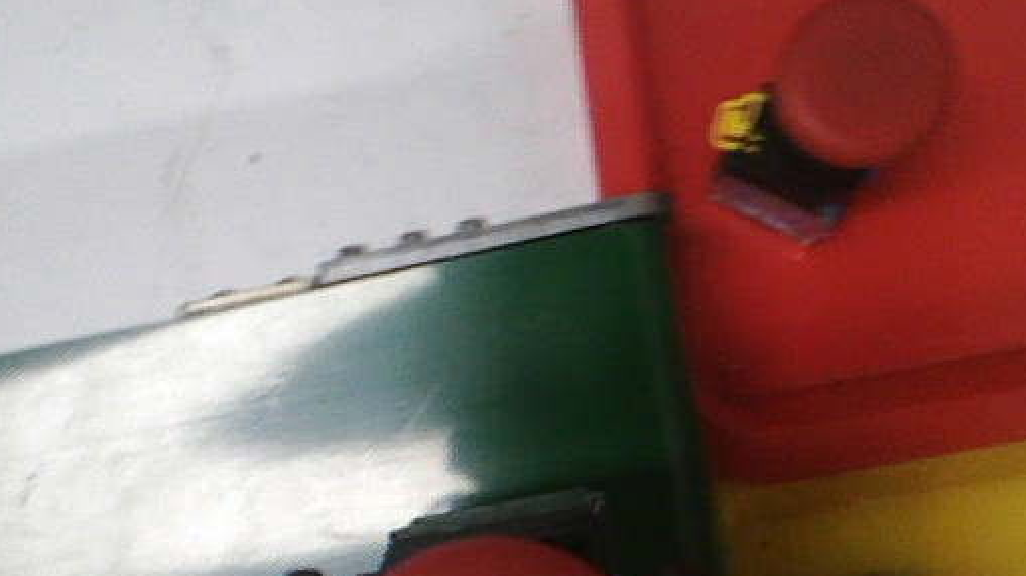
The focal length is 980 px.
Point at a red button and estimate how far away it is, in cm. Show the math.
Pixel: (865, 65)
Endpoints: (775, 79), (952, 79)
Size in the image = 952 - 775 = 177 px
True size ≈ 3.5 cm
Distance from the camera = focal length · true size / size in the image = 980 · 3.5 / 177 = 19.4 cm
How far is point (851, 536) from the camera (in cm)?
26.6
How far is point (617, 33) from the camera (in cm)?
26.3
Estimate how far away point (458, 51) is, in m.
0.292
